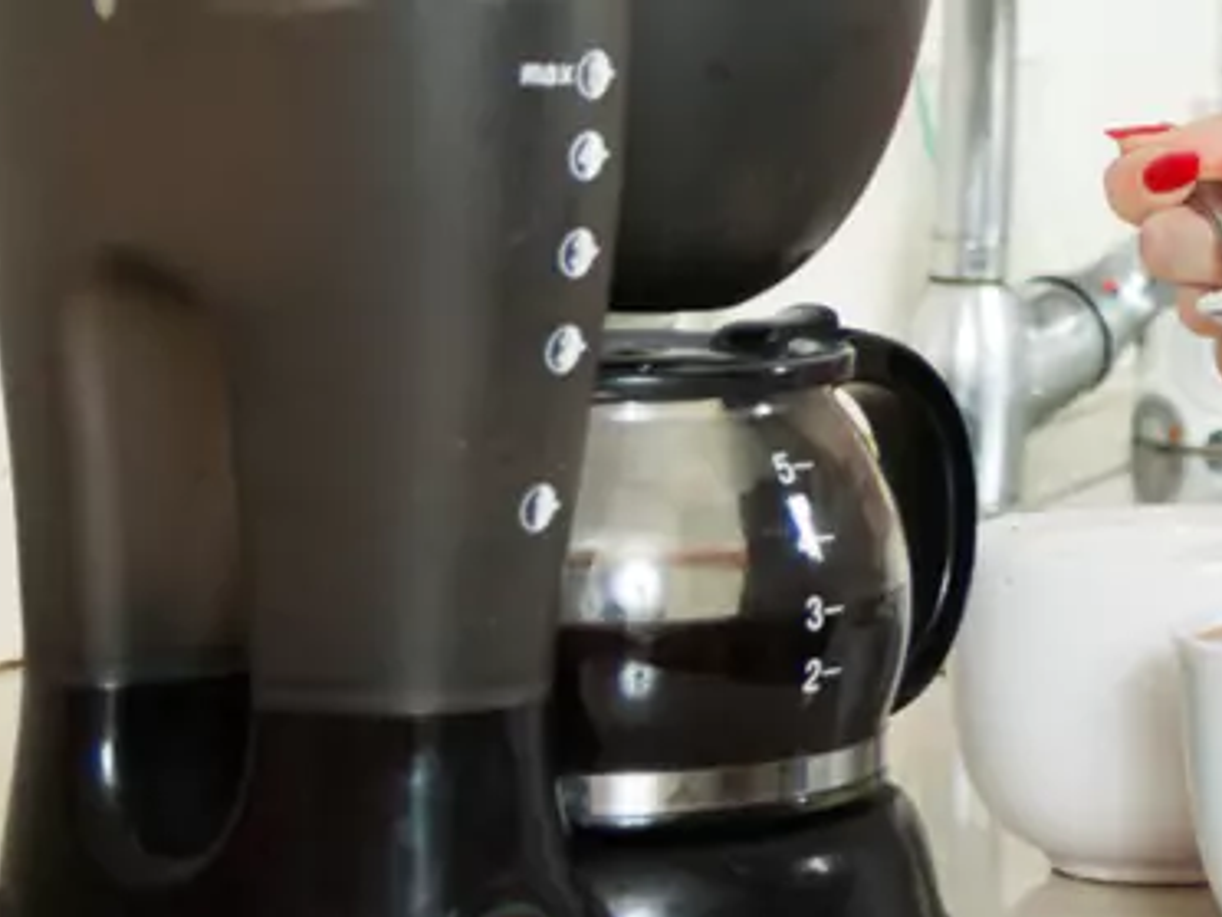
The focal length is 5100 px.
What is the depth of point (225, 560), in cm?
121.1
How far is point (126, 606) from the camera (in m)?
1.220
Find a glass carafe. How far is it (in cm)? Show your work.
Location: (753, 566)
Endpoints: (642, 823), (845, 330)
Span in the image = sqrt((845 - 642)**2 + (823 - 330)**2) = 533 px
Actual span ~ 13.1 cm
Distance from the camera = focal length * actual span / span in the image = 5100 * 13.1 / 533 = 125.3 cm
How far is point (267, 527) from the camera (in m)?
1.170
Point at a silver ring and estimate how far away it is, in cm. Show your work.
Location: (714, 787)
Endpoints: (563, 806), (882, 767)
Span in the image = sqrt((882 - 563)**2 + (806 - 767)**2) = 321 px
Actual span ~ 7.8 cm
Distance from the camera = focal length * actual span / span in the image = 5100 * 7.8 / 321 = 123.9 cm
